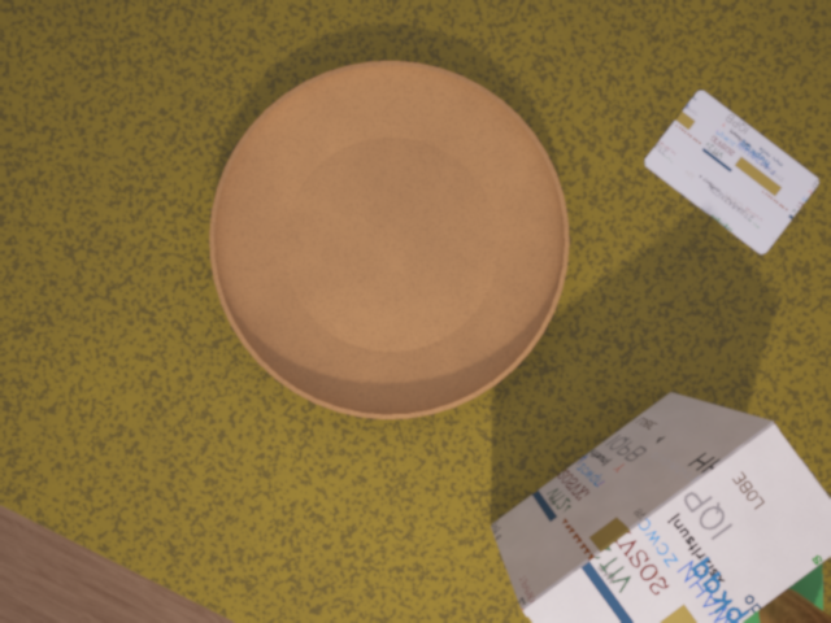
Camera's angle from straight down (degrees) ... 1
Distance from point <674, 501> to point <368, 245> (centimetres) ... 18.7
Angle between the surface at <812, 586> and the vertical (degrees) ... 90
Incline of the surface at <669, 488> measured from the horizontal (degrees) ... 89
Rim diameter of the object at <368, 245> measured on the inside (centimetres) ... 18.4
